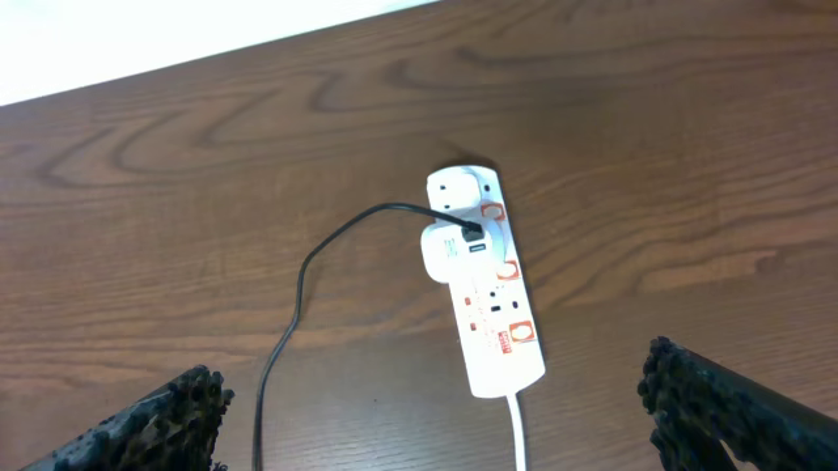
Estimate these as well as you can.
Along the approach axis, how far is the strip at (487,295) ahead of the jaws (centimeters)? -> 24.5 cm.
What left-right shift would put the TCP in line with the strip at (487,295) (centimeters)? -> Right by 6.2 cm.
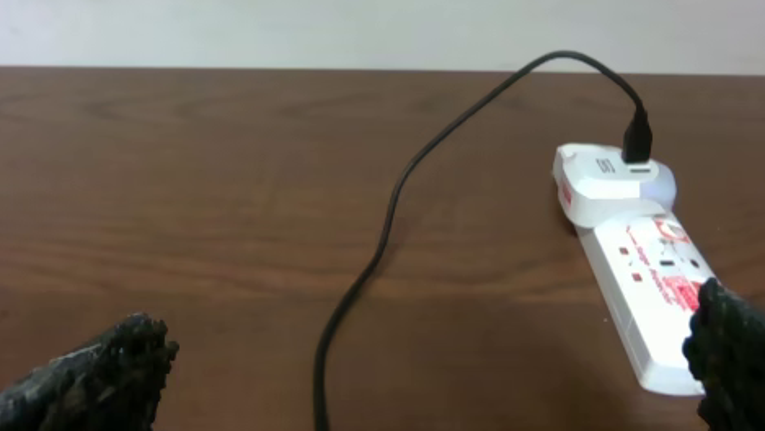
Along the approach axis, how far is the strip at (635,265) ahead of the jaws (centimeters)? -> 18.8 cm.
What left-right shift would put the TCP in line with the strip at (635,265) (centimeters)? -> Right by 13.3 cm.
